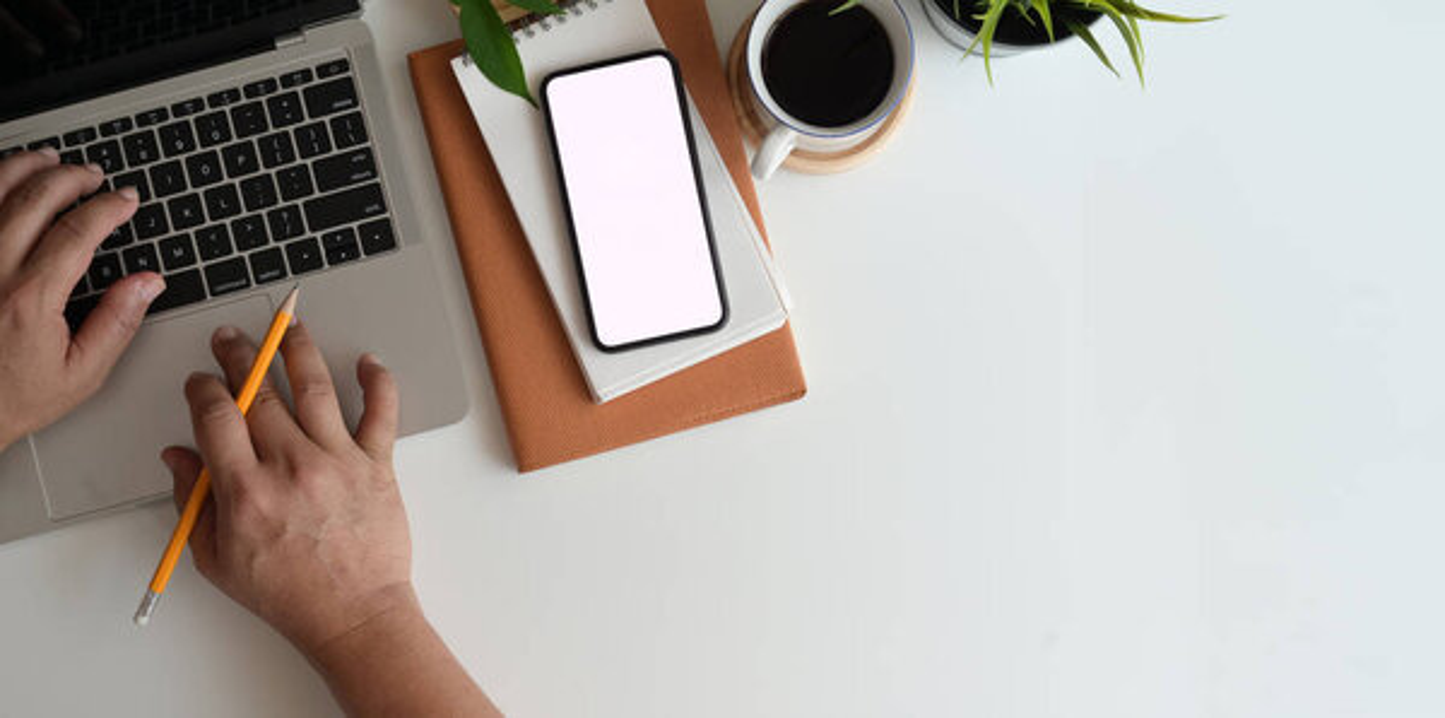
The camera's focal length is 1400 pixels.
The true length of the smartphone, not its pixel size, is 144 mm.
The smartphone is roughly 70 mm across.
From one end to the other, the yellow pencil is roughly 183 mm.
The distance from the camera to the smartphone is 708 mm.
